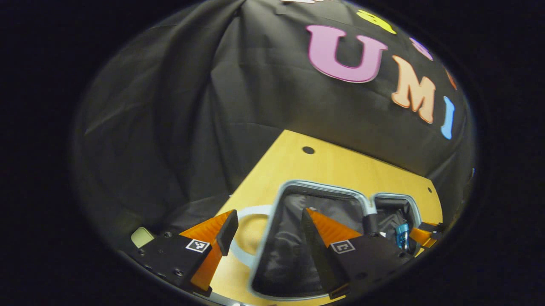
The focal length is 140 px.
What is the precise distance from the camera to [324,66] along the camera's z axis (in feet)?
1.26

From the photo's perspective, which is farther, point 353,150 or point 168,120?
point 353,150

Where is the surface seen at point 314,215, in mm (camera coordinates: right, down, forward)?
(43, 70, 121)

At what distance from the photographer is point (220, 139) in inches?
27.72

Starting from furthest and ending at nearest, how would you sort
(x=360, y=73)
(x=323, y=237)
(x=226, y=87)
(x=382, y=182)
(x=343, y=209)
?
(x=226, y=87) → (x=382, y=182) → (x=360, y=73) → (x=343, y=209) → (x=323, y=237)

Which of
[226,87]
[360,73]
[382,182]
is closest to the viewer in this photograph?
[360,73]

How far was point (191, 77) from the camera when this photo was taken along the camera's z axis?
1.292 feet

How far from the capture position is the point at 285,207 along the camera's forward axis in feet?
0.90

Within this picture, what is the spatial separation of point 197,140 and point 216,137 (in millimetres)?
118

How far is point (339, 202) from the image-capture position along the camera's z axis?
0.28 meters

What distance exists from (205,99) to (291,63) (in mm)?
416

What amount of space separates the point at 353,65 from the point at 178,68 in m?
0.66

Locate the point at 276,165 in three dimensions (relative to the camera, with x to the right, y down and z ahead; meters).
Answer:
(0.017, 0.039, 0.445)

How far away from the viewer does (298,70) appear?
430mm

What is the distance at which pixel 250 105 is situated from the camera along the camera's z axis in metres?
0.59

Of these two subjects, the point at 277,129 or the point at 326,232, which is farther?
the point at 277,129

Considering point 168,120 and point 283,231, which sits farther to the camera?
point 168,120

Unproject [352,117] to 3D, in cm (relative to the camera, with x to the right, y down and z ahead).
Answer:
(34.3, -18.4, 48.7)

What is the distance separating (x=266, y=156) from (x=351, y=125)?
1.309 ft

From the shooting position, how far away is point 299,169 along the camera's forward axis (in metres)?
0.44

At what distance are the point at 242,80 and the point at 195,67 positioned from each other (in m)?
0.23

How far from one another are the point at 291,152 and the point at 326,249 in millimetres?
463

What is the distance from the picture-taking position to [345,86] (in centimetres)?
41.3
